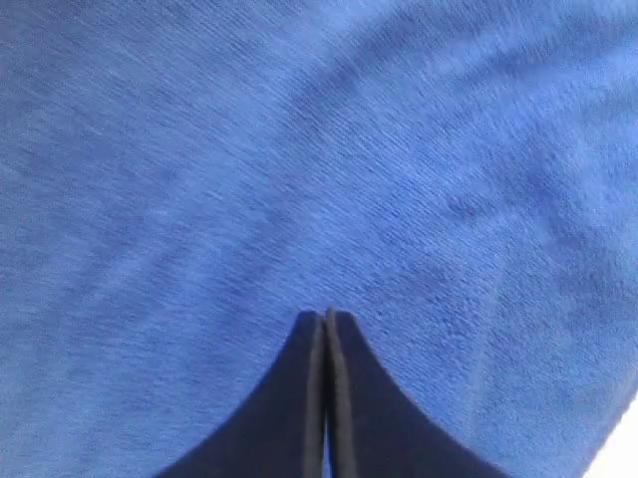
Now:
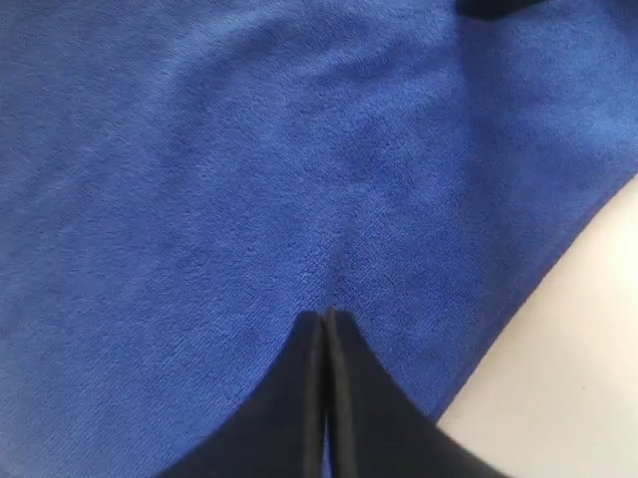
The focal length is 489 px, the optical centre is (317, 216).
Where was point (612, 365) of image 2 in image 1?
out of view
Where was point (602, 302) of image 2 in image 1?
out of view
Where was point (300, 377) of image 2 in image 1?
on the gripper
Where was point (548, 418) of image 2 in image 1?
out of view
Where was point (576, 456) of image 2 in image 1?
out of view
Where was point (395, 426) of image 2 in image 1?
on the gripper
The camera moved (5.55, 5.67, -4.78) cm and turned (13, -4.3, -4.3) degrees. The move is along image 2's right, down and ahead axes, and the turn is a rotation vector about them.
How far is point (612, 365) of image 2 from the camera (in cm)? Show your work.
Same point in image 1: out of view, so can't triangulate
Depth ≈ 21.5 cm
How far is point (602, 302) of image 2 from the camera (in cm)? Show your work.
Same point in image 1: out of view, so can't triangulate
Depth ≈ 21.5 cm
